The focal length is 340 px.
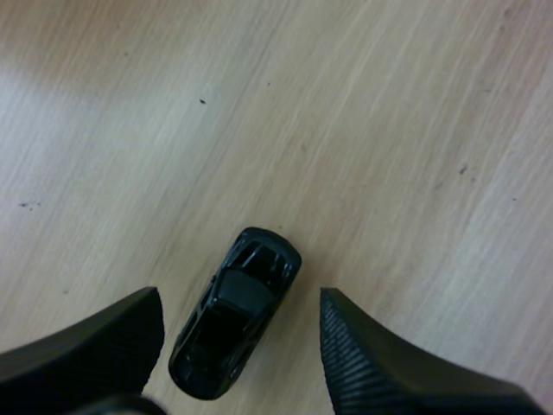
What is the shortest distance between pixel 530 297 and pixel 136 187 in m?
0.171

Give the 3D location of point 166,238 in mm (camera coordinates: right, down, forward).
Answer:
(-49, 12, 147)

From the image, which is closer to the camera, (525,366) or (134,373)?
(134,373)

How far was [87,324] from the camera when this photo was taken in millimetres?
88

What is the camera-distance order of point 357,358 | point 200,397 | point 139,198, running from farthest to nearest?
point 139,198
point 200,397
point 357,358

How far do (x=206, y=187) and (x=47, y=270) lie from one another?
0.084m

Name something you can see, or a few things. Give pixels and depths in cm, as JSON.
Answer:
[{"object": "small black toy car", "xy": [235, 314], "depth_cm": 12.4}]

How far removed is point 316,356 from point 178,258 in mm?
72

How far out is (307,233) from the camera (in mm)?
141

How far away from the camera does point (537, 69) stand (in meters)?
0.133

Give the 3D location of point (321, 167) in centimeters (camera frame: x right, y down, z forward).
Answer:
(1.8, -1.8, 14.1)

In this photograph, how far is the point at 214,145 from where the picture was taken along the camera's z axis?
0.480 feet

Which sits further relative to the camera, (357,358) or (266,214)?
(266,214)

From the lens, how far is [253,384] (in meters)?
0.142

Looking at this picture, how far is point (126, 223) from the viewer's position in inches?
5.89

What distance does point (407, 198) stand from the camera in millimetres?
137

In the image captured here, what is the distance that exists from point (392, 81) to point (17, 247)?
0.185 meters

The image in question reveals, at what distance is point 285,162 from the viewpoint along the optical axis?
14.3 centimetres
